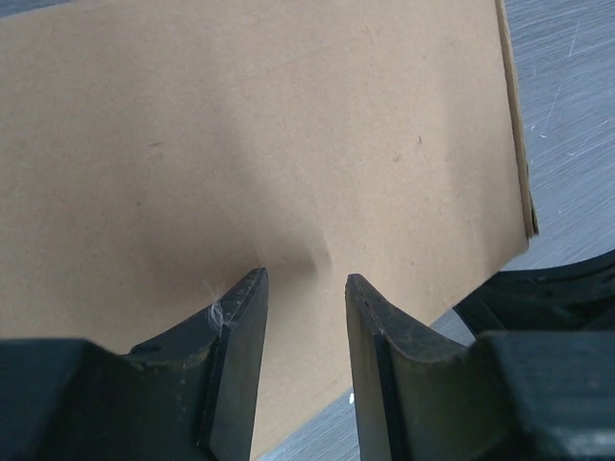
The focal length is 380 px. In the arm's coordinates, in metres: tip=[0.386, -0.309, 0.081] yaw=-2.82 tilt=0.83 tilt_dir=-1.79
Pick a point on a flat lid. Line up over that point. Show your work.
Flat lid: at (289, 144)
Where the gripper would land: (286, 265)
Error right in the picture ~ 0.003 m
Error up in the picture ~ 0.052 m
Picture right, in the arm's axes = (cos(yaw), sin(yaw)) = (cos(-2.82), sin(-2.82)) = (-0.949, -0.316)
Picture up, in the arm's axes = (-sin(yaw), cos(yaw)) = (0.316, -0.949)
Move = error right * picture right + error up * picture up = 0.003 * (-0.949, -0.316) + 0.052 * (0.316, -0.949) = (0.014, -0.050) m
Goal = tip + move = (0.386, -0.309) + (0.014, -0.050) = (0.400, -0.359) m
Length of the move = sqrt(0.014**2 + (-0.050)**2) = 0.052 m
Lined up to begin with (within 0.02 m)? 0.052 >= 0.02, so no
